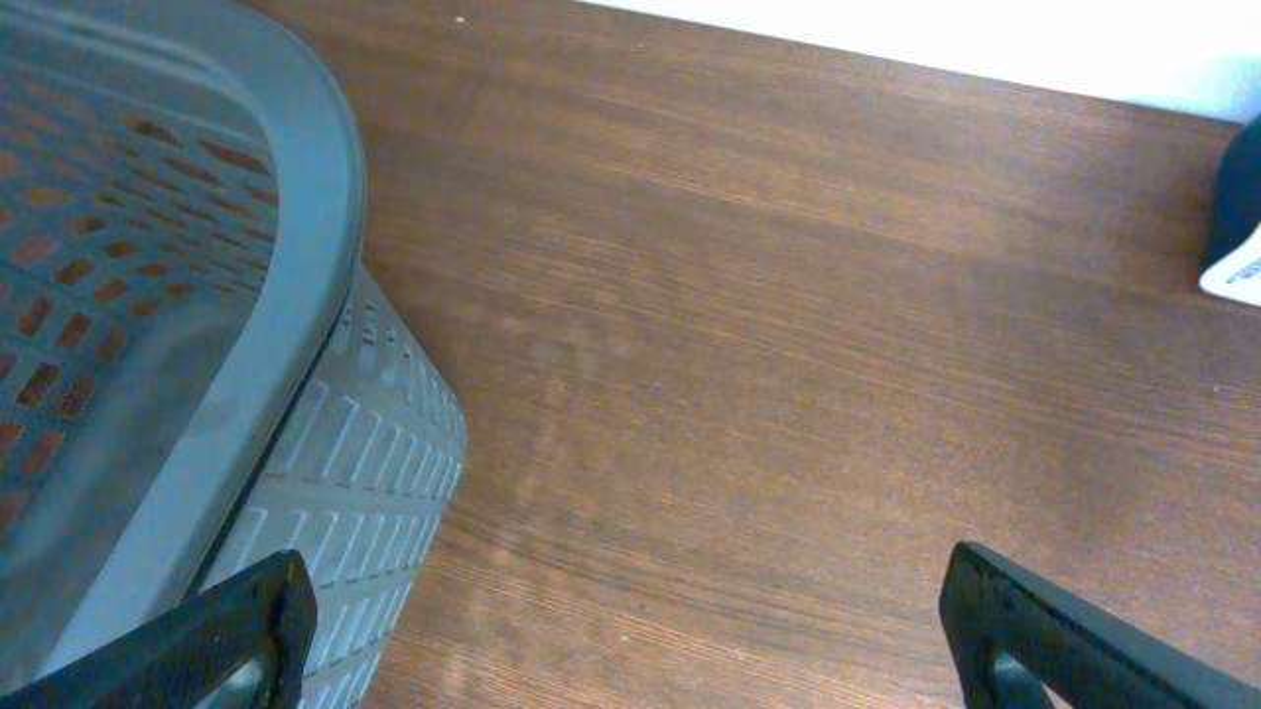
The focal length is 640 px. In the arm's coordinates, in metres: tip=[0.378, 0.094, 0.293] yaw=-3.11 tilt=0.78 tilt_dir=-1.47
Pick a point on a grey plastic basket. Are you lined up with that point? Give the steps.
Grey plastic basket: pixel (178, 335)
Going straight down, the gripper lands at: (660, 572)
Error right in the picture ≈ -0.310 m
Error up in the picture ≈ 0.140 m
Picture right, in the arm's axes = (cos(yaw), sin(yaw)) = (cos(-3.11), sin(-3.11)) = (-1.000, -0.032)
Picture up, in the arm's axes = (-sin(yaw), cos(yaw)) = (0.032, -1.000)
Move = error right × picture right + error up × picture up = -0.310 × (-1.000, -0.032) + 0.140 × (0.032, -1.000) = (0.314, -0.130) m
Goal = tip + move = (0.378, 0.094) + (0.314, -0.130) = (0.692, -0.036) m
Distance to move = √(0.314² + (-0.130)²) = 0.340 m
Lined up (within 0.02 m)? 0.340 ≥ 0.02, so no
